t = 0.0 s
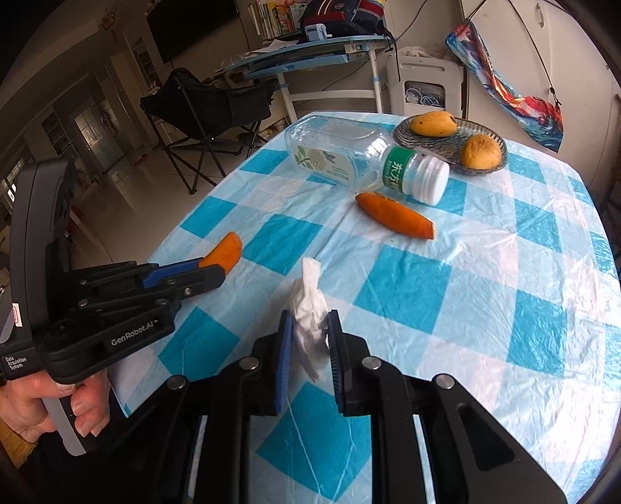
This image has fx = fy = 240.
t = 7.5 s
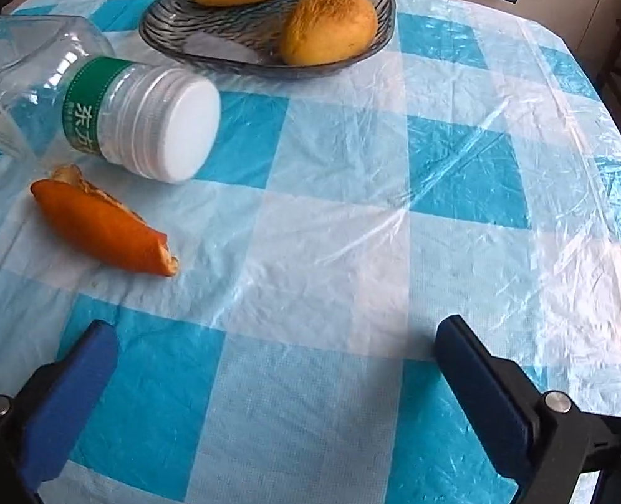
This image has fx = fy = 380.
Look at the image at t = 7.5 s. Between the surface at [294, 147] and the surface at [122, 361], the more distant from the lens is the surface at [294, 147].
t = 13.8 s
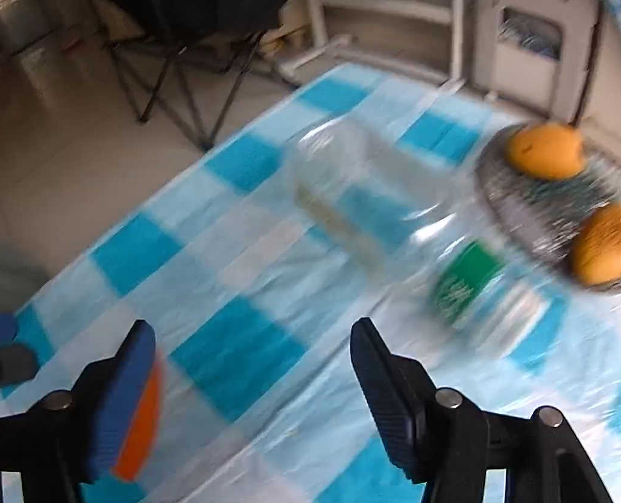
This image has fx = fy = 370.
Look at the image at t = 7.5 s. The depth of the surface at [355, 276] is 12.4 centimeters.
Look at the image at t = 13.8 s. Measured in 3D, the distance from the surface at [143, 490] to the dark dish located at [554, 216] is 29.2 centimeters.
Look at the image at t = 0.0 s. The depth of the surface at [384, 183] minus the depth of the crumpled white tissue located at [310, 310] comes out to 6.9 centimeters.
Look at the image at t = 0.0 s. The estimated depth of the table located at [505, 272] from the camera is 13.0 centimeters.
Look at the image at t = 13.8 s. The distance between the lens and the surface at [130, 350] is 9.0 centimeters.
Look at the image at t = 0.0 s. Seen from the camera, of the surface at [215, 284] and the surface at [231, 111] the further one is the surface at [231, 111].
